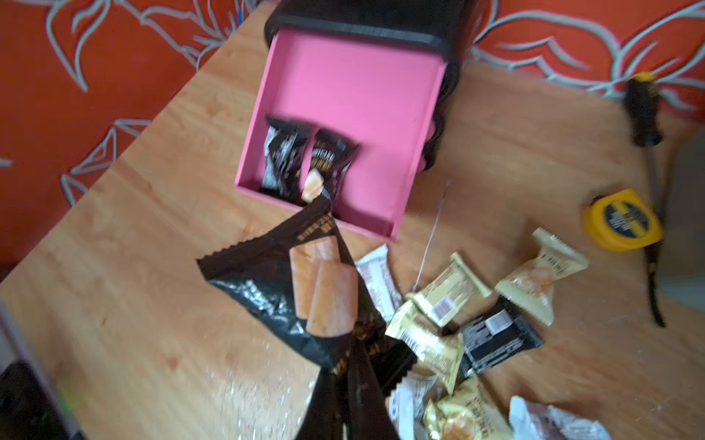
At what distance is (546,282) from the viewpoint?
9.96 inches

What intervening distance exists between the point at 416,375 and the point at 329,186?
20.6 cm

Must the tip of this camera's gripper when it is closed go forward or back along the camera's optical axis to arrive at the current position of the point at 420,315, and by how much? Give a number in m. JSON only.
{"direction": "forward", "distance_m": 0.174}

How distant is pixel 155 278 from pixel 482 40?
2.015ft

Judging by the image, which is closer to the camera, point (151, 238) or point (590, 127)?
point (590, 127)

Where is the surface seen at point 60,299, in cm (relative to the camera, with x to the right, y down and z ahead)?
(-42.8, 11.9, 37.0)

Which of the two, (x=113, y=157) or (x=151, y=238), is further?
(x=113, y=157)

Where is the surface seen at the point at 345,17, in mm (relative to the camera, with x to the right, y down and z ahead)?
(0, -162, 216)

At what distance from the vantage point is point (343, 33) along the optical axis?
0.216m

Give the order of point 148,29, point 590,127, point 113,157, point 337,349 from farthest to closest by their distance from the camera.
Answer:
point 113,157, point 148,29, point 590,127, point 337,349

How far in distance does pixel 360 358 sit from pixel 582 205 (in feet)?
1.208

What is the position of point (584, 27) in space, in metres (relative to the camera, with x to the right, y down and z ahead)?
(0.316, -0.231, 0.325)

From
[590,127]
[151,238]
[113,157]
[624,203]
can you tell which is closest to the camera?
[624,203]

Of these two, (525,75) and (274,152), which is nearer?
(274,152)

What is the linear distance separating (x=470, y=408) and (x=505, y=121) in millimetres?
345

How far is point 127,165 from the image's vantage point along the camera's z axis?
1.471ft

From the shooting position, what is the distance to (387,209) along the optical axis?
235mm

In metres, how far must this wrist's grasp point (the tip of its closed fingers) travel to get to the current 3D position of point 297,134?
0.195

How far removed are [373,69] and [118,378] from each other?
464mm

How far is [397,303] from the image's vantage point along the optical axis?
28.7cm

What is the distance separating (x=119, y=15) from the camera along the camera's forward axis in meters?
0.436

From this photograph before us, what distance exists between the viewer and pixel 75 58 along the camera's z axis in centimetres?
41.3

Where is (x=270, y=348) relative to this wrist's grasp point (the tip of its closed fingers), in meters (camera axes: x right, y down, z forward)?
(-0.092, 0.101, 0.205)

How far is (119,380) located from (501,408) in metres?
0.449

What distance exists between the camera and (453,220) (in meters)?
0.321

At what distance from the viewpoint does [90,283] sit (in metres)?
0.371

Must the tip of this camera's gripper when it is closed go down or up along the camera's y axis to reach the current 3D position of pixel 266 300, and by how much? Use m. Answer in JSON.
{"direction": "up", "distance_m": 0.027}
